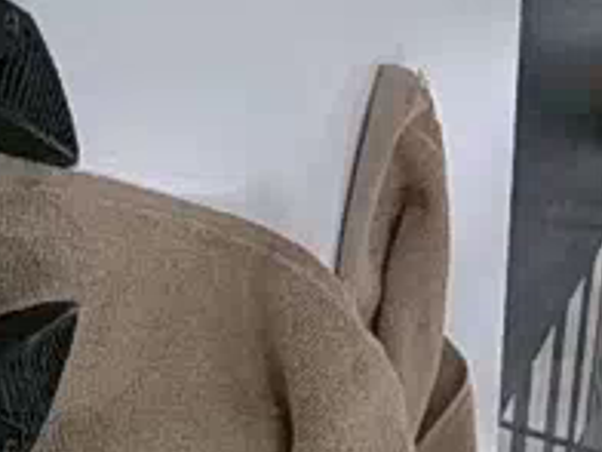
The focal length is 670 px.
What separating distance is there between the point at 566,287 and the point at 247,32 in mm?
5163

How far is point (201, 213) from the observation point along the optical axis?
9.78 inches

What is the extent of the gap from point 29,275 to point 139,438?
0.257ft

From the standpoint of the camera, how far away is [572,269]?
5.117m

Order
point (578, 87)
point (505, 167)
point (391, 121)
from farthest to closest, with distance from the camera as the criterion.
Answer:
1. point (578, 87)
2. point (505, 167)
3. point (391, 121)

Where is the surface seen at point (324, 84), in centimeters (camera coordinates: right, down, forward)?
(1.1, -6.9, 32.5)

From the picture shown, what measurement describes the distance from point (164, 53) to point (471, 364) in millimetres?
443

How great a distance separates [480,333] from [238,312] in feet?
1.273

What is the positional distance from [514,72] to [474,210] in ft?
0.412

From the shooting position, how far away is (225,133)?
27.1 cm

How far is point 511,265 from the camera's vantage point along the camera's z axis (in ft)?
12.040

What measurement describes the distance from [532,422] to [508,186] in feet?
15.172

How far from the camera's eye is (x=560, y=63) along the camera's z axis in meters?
3.891

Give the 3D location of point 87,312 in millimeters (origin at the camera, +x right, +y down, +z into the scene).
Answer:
(-71, 29, 222)

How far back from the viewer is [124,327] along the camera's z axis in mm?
235

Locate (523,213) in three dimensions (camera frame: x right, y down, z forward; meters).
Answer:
(1.247, -0.068, 3.715)

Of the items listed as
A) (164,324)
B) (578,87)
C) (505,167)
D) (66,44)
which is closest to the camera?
(66,44)

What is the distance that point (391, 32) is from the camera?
371mm

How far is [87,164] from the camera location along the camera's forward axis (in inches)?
8.53

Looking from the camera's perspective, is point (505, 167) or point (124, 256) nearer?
point (124, 256)

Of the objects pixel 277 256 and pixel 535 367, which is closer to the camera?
pixel 277 256

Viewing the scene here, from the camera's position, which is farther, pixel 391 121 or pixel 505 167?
pixel 505 167

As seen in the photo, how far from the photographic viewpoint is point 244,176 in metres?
0.284
